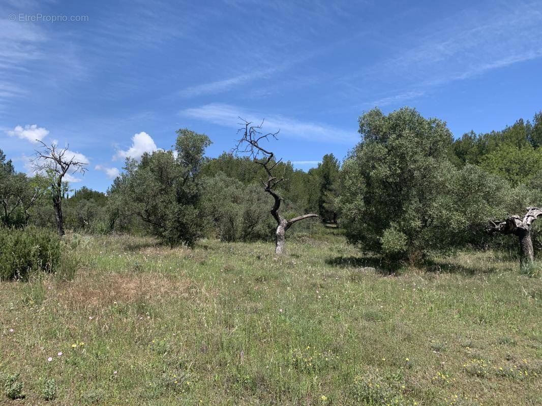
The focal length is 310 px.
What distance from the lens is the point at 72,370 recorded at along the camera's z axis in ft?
15.2

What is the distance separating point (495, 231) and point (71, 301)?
17.0 m

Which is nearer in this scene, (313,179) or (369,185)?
(369,185)

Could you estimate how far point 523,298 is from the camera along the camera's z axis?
30.2ft

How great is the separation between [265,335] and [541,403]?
14.0 feet

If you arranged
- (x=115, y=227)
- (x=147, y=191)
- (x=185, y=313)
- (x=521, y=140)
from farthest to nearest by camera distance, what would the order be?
(x=521, y=140), (x=115, y=227), (x=147, y=191), (x=185, y=313)

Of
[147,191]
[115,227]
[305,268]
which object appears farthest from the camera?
[115,227]

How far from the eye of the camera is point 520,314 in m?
7.91

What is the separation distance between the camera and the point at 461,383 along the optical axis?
4.77 meters

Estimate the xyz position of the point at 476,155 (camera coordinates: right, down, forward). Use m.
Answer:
(34.31, -8.02, 51.03)

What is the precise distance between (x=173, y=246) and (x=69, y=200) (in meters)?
73.8

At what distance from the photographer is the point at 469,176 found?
1329cm

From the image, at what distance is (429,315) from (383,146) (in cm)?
831

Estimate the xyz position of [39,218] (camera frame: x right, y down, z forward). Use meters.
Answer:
(-36.97, 2.56, 48.94)

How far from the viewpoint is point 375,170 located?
13.6m

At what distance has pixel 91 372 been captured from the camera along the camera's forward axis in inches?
181

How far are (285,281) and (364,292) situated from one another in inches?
101

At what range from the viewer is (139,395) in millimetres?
4199

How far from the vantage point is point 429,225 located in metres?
13.4

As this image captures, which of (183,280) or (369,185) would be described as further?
(369,185)

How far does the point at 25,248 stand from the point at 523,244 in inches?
744

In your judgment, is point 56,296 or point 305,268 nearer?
point 56,296

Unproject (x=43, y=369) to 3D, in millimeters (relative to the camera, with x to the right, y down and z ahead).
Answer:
(-3415, 2512, 4602)
